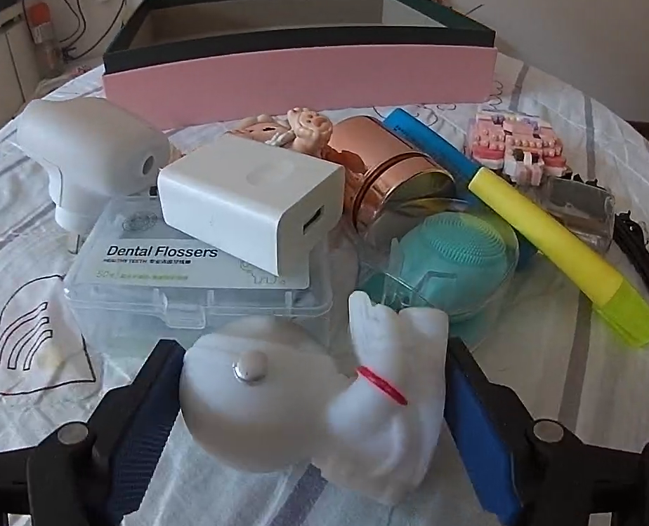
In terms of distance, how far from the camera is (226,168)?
13.2 centimetres

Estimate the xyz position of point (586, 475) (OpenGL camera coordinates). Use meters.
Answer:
(0.048, -0.040, -0.061)

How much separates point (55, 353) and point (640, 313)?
0.225 metres

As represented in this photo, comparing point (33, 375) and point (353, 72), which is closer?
point (33, 375)

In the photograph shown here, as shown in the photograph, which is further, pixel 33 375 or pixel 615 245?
pixel 615 245

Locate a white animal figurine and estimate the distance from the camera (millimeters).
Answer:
(316, 403), 97 millimeters

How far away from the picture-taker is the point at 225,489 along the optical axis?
0.357 ft

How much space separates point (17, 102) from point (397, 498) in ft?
4.417

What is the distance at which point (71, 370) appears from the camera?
0.430ft

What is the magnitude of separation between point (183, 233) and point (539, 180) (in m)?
0.160

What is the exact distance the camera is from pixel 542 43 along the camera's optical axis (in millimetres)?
1522

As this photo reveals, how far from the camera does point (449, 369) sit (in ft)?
0.333

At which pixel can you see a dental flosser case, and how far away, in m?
(175, 278), 0.127 m

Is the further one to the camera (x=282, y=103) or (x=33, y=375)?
(x=282, y=103)

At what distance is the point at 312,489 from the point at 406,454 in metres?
0.034

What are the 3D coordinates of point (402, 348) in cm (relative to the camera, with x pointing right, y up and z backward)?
(1.8, -2.0, -9.8)

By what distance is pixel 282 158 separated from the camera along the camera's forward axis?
5.41 inches

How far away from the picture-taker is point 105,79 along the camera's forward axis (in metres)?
0.229

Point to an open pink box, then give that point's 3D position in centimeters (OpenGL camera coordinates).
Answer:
[303,81], at (-1.3, 12.0, -26.6)

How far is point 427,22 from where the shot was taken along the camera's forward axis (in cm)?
36.2
